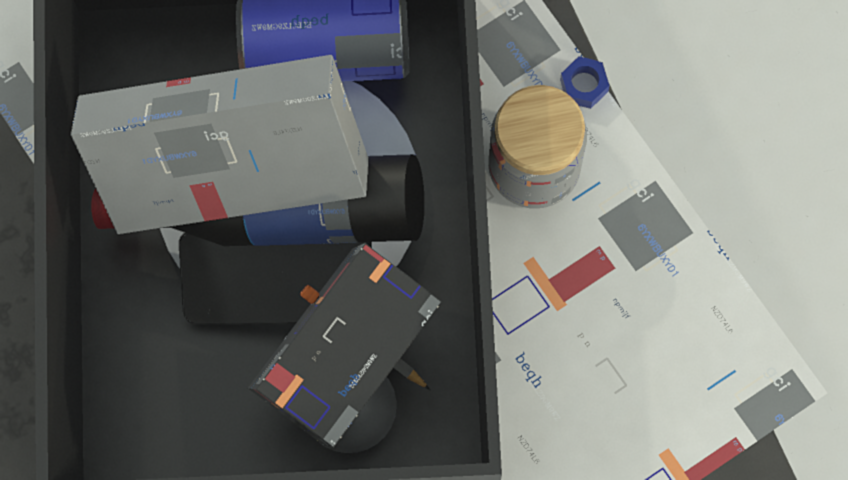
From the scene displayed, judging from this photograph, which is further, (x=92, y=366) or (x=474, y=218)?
(x=92, y=366)

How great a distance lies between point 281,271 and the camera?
5.636ft

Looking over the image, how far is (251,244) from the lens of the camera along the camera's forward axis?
1.688 meters

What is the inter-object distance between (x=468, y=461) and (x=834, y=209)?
87.2cm

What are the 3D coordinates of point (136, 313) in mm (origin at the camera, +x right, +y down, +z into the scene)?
(-209, 53, 1757)

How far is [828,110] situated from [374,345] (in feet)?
3.413

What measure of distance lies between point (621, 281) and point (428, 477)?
280 mm

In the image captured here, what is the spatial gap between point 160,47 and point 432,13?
0.673 feet

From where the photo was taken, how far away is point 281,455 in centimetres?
173.0

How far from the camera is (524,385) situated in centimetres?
174.6

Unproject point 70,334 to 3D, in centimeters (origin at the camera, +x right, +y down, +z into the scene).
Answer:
(-24.8, 6.6, 169.4)

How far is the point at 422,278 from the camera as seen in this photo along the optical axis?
176.3cm

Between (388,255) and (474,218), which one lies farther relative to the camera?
(388,255)

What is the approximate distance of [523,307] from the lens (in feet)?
5.776

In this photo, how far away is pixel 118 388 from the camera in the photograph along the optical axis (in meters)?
1.743

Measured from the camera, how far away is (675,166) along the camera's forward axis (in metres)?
2.498

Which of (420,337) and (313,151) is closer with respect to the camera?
(313,151)
